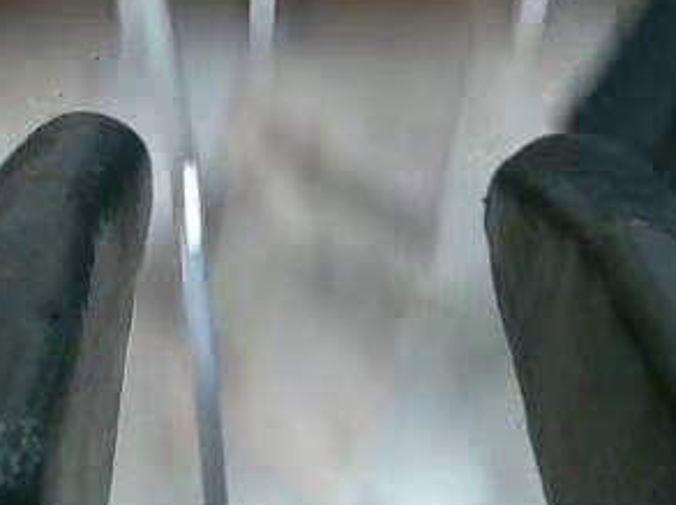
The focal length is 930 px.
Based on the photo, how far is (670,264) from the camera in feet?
0.244

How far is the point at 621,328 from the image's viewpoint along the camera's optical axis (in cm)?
7.3

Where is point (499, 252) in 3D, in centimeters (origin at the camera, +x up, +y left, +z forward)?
(0.0, -1.7, 10.3)

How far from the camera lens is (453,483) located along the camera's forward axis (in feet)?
3.033

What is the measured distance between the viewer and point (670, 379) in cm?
6.7

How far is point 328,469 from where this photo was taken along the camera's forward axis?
36.18 inches

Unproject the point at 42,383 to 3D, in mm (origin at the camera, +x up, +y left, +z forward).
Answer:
(-8, 19, 60)

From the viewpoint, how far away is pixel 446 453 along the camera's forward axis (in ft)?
3.088

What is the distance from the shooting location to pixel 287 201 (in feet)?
3.696

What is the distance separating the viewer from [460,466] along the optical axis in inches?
36.80

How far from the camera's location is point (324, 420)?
3.109 feet

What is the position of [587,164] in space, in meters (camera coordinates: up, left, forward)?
(0.009, -0.024, 0.091)
